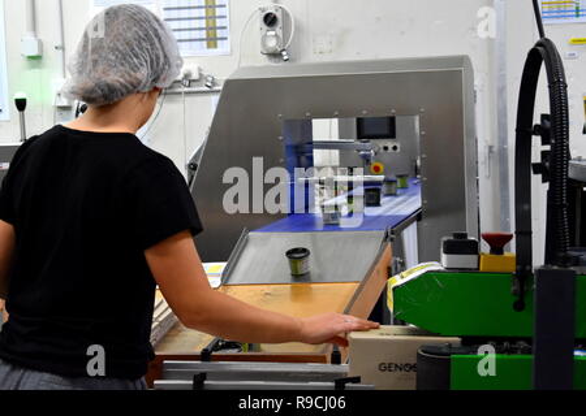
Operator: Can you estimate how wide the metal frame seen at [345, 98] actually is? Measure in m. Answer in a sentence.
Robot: Width-wise, the metal frame seen at [345, 98] comes in at 0.766m.
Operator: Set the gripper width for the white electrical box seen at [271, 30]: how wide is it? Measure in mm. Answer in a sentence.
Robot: The white electrical box seen at [271, 30] is approximately 87mm in width.
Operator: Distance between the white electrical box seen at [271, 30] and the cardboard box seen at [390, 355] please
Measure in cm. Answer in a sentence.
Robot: A straight line from the white electrical box seen at [271, 30] to the cardboard box seen at [390, 355] would be 260.6cm long.
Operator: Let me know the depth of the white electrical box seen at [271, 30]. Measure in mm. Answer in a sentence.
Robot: The camera sees the white electrical box seen at [271, 30] at a depth of 4498mm.
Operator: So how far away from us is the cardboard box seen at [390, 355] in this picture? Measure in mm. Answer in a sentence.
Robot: The range from the camera to the cardboard box seen at [390, 355] is 2092mm.
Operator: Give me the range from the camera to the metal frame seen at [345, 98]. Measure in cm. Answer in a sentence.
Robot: The camera sees the metal frame seen at [345, 98] at a depth of 324.4cm.
